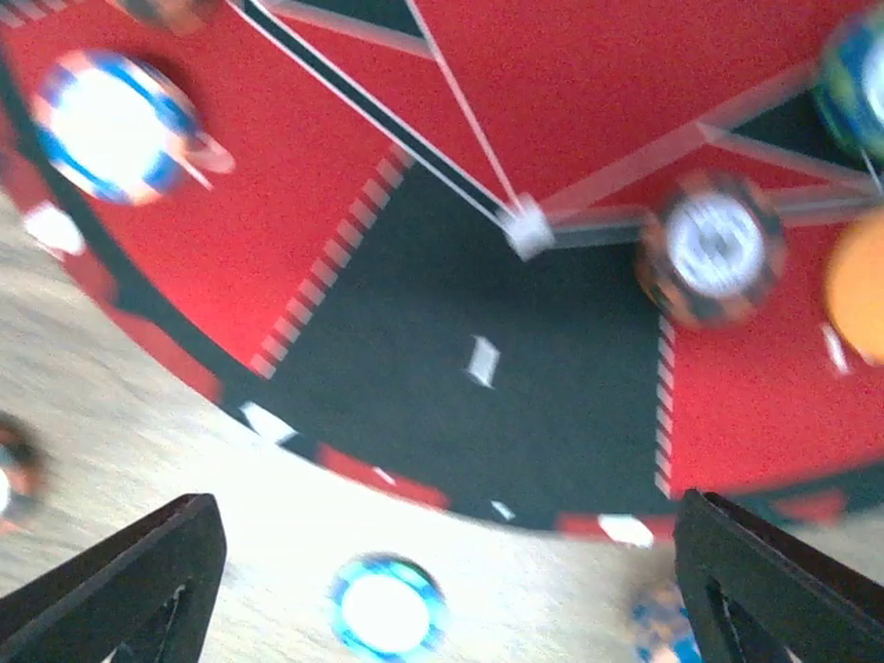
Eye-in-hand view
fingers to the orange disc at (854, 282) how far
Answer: 15 centimeters
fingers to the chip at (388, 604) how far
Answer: 11 centimeters
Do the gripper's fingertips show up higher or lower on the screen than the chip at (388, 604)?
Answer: higher
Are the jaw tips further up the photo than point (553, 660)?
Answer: yes
